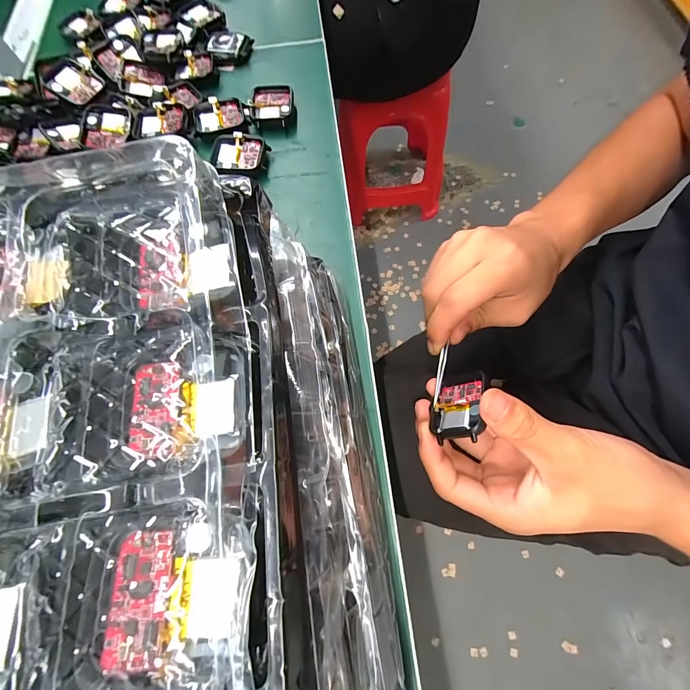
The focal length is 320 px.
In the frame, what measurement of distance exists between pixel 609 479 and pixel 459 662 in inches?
32.65

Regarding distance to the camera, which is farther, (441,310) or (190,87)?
(190,87)

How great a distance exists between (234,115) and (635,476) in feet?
1.253

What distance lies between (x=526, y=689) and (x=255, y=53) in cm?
118.4

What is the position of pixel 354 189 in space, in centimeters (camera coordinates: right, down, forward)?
(3.0, -49.6, 103.4)

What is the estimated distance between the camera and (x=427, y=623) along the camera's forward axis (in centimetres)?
73.2

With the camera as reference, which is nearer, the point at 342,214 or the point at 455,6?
the point at 342,214

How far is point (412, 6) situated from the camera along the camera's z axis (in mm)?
607

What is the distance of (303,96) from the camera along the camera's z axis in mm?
315

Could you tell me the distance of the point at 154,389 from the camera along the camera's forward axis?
106mm

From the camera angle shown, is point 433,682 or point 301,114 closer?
point 301,114

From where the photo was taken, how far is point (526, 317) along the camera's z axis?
23.7cm

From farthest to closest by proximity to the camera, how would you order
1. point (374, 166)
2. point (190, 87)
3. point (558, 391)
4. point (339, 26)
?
point (374, 166) → point (339, 26) → point (558, 391) → point (190, 87)

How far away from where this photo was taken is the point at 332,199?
0.853ft

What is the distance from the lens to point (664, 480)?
0.563ft

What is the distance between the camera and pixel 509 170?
1.239m

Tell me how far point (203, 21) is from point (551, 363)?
501mm

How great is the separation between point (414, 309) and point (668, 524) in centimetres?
87.1

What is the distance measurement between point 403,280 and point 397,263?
0.265 feet

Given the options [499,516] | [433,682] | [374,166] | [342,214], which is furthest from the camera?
[374,166]

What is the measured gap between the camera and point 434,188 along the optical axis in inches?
42.65

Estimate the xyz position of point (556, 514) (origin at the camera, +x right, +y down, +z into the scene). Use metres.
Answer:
(0.117, 0.094, 0.180)

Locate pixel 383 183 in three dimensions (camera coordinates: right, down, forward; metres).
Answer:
(0.151, -0.632, 1.272)
